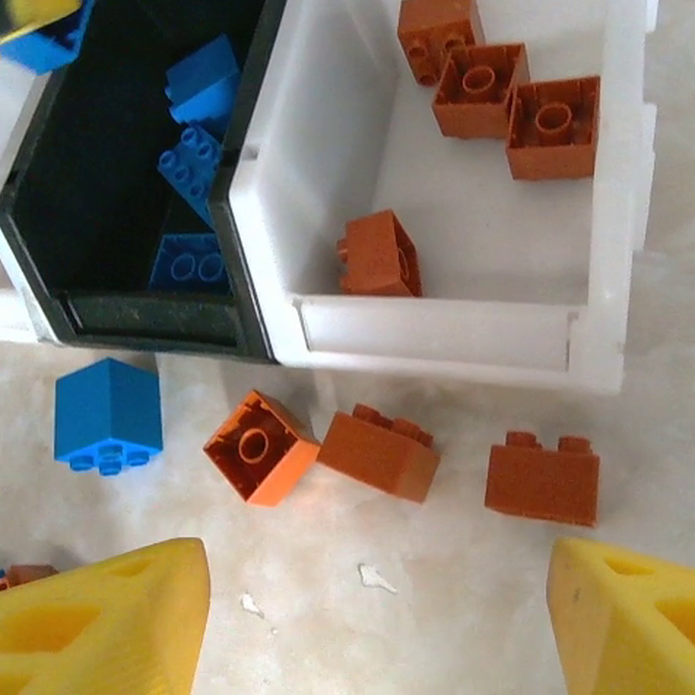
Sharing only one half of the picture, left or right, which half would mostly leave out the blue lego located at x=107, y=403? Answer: Right.
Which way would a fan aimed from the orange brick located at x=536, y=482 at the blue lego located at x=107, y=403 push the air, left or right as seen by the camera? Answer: Left.
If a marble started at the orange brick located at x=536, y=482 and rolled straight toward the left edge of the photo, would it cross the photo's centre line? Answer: Yes.
